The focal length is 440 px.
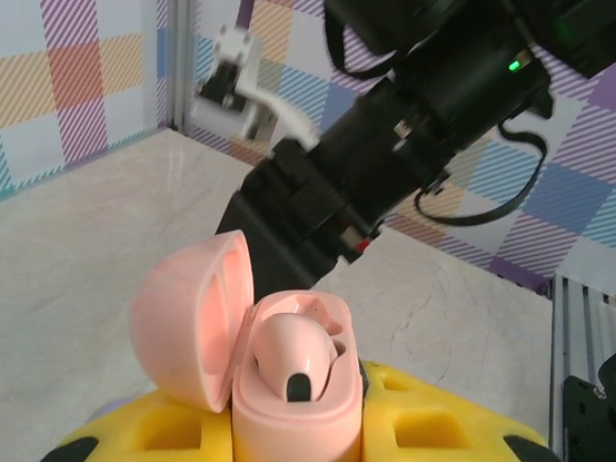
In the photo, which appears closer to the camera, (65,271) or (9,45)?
(65,271)

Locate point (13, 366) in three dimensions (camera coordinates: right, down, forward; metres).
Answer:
(-0.271, 0.125, 0.393)

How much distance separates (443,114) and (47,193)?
58.1cm

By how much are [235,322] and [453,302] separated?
55.5 cm

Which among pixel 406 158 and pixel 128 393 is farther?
pixel 128 393

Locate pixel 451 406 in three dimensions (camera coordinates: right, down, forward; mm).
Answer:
(23, 27, 69)

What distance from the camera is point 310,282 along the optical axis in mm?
213

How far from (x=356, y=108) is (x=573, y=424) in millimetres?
440

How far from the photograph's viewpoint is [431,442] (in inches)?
2.67

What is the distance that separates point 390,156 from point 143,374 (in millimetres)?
333

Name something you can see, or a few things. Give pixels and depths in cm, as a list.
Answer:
- open pink case (297, 413): 5.9 cm

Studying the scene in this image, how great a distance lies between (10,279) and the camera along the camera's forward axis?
468 millimetres

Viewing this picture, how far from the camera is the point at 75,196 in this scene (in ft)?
1.981

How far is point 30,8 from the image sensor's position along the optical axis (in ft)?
1.746

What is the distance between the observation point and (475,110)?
0.204m

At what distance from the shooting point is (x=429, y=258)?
0.659m

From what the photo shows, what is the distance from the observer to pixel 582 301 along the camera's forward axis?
2.137ft

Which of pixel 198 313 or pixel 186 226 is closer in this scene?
pixel 198 313
